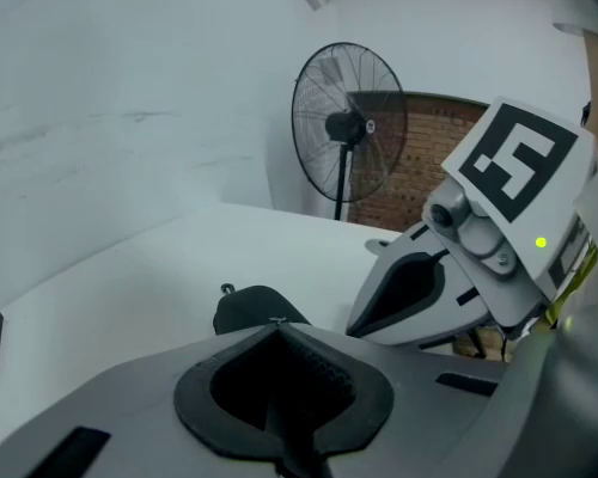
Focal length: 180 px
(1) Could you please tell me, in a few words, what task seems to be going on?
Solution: Possibly handling a dark pouch-like item
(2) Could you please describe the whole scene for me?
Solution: A grey gripper with a black opening fills the bottom of the view, and a similar one with a black-and-white square marker is on the right. Just beyond the nearer gripper, a dark, rounded item with a small loop rests on a white table. Behind the table are a black fan on a stand, white walls and a section of exposed brick.
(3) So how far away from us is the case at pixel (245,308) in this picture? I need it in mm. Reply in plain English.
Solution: 138 mm or so.
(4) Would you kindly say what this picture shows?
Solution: Grey and black robot grippers are at a white table with a dark, rounded pouch-like item on it, and a black fan stands in the background.
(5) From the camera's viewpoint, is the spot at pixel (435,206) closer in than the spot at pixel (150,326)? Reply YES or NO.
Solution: YES
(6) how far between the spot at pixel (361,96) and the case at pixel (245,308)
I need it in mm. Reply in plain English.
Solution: The distance is about 1066 mm.
